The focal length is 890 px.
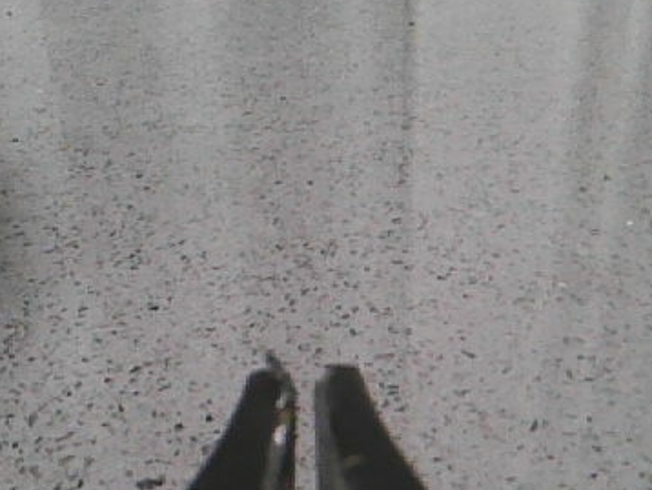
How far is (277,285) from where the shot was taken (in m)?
0.264

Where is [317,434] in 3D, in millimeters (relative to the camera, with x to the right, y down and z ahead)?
(-1, 20, 96)

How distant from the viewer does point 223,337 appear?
24.4cm

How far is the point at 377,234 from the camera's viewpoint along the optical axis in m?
0.288

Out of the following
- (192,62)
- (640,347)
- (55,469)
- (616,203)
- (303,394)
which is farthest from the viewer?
(192,62)

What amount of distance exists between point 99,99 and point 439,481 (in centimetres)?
25.4

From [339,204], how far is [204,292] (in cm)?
6.5

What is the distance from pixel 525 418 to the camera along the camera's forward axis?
216mm

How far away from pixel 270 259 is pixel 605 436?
0.366 feet

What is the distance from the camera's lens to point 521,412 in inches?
8.58

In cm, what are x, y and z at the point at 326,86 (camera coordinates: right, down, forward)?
(0.0, -7.1, 39.7)

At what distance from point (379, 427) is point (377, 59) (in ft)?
1.133

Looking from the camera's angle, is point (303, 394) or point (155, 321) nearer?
point (303, 394)

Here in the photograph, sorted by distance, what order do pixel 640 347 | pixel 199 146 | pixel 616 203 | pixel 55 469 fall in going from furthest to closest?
pixel 199 146
pixel 616 203
pixel 640 347
pixel 55 469

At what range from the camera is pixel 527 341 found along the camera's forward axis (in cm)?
24.0

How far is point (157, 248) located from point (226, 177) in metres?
0.051

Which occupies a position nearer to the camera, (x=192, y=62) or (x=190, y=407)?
(x=190, y=407)

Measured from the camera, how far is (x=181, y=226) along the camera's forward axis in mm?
294

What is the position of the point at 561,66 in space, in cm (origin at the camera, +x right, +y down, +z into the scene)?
(10.8, -8.2, 40.9)

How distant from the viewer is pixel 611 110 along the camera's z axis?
366 millimetres

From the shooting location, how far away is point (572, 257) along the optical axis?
0.275m

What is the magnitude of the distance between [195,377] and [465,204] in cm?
11.9

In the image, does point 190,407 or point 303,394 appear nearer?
point 303,394
